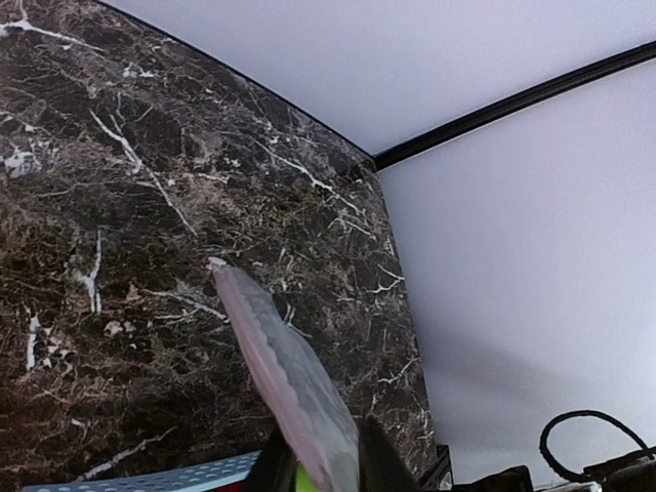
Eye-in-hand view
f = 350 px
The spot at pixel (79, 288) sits 23 centimeters from the camera.
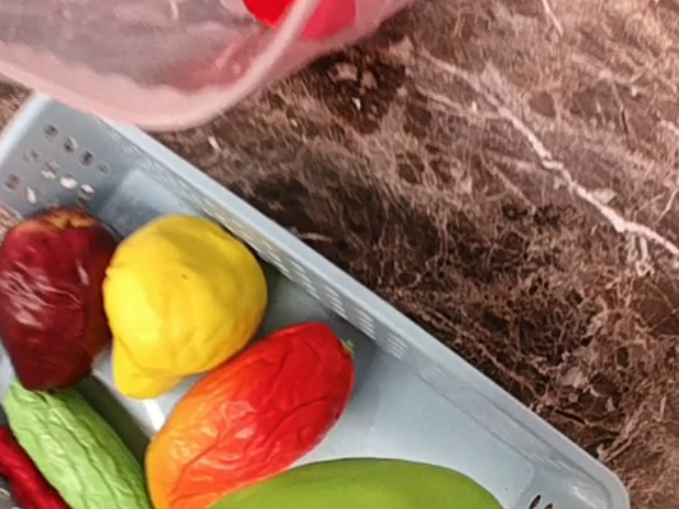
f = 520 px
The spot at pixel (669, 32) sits 27 centimeters from the camera.
